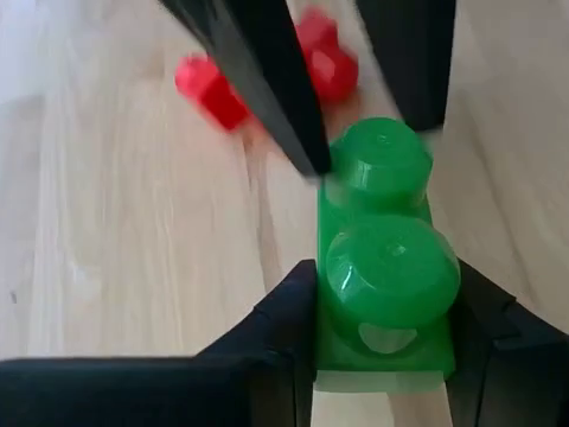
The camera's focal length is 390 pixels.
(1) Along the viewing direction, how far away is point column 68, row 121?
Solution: About 278 millimeters.
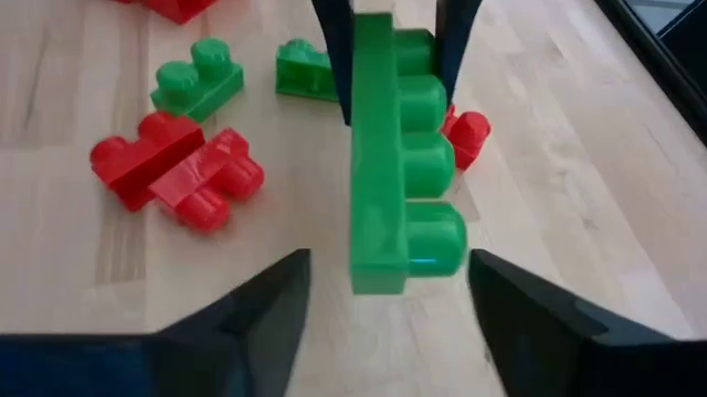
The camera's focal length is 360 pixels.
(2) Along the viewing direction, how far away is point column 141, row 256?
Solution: About 217 millimeters.
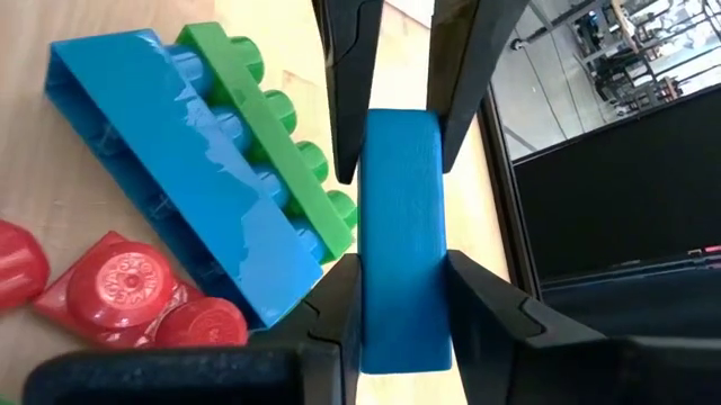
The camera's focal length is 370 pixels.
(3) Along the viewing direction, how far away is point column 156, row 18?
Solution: About 184 millimeters.
